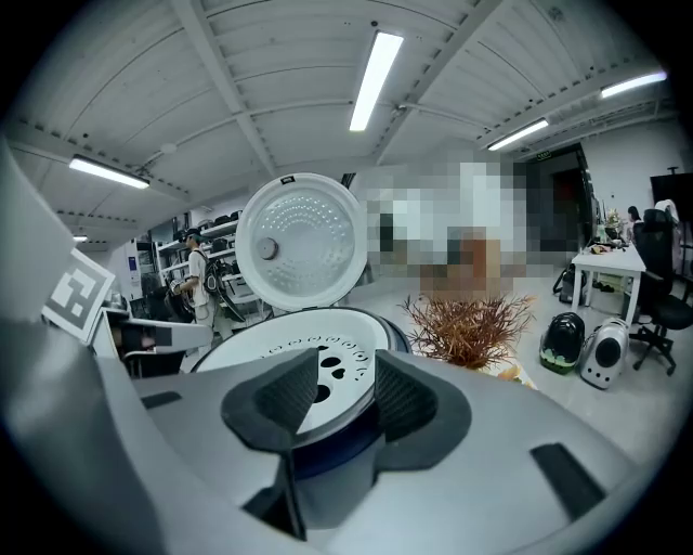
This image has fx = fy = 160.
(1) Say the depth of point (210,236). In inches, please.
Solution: 96.2 inches.
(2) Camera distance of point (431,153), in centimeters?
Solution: 280.7 centimeters.
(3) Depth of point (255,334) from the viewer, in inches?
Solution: 7.6 inches.
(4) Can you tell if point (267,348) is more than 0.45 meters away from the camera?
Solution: No.
